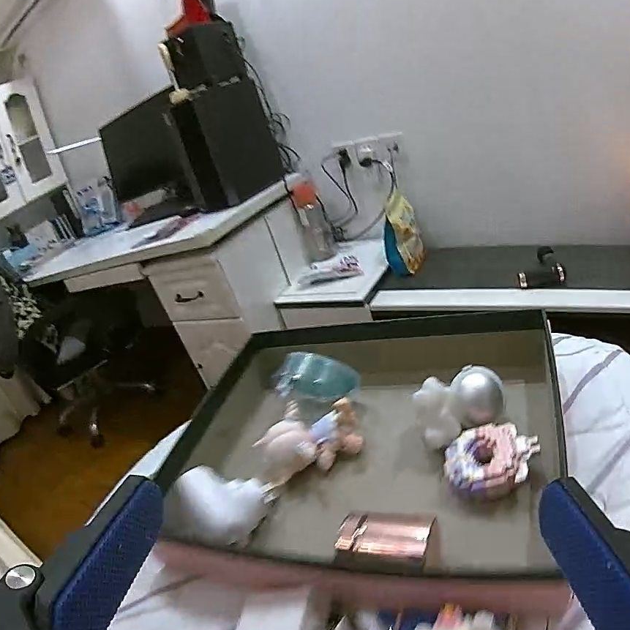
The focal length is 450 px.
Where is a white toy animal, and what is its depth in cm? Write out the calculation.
Location: (431, 399)
Opposite edges: (426, 379), (446, 446)
Size in pixels = √((446 - 426)² + (446 - 379)²) = 70 px
Real size ≈ 4.9 cm
Distance = focal length × real size / size in pixels = 450 × 4.9 / 70 = 31.5 cm
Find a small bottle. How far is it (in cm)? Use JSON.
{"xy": [317, 233], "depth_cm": 143.5}
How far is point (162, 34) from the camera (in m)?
1.299
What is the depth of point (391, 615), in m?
0.222
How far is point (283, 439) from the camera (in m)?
0.327
